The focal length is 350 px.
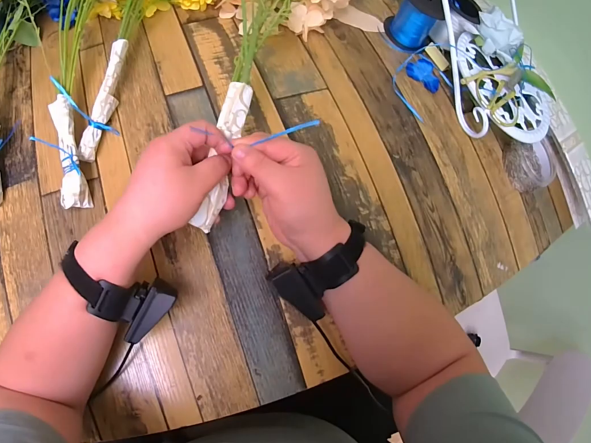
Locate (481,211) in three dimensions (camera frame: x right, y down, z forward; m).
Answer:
(0.295, -0.011, 0.496)

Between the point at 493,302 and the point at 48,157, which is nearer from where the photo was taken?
the point at 48,157

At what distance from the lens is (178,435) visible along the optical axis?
1.354ft

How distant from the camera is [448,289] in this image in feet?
1.489

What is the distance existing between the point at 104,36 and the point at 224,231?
36.6cm

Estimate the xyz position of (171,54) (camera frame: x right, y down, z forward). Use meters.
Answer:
(-0.169, -0.244, 0.448)

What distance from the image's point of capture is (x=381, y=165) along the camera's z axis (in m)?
0.472

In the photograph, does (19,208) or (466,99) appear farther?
(466,99)

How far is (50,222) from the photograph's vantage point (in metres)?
0.359

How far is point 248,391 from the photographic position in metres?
0.372

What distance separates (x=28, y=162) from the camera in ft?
1.204

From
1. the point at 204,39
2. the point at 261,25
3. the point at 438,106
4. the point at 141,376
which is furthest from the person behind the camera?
the point at 438,106

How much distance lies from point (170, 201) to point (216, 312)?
6.27 inches

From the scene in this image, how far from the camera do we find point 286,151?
331 millimetres

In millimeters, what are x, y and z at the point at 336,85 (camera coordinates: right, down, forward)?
(68, -195, 489)

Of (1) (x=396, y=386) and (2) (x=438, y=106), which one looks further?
(2) (x=438, y=106)

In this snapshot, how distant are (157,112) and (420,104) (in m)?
0.396

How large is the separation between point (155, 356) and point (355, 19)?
0.595 meters

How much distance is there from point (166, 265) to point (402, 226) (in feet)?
0.995

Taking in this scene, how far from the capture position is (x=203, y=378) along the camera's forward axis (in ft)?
1.200

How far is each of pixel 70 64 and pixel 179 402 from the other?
46.4 centimetres

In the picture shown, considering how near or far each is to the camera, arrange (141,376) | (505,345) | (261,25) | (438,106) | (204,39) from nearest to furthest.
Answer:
(141,376) < (261,25) < (204,39) < (438,106) < (505,345)

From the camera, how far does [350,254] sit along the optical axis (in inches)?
13.49
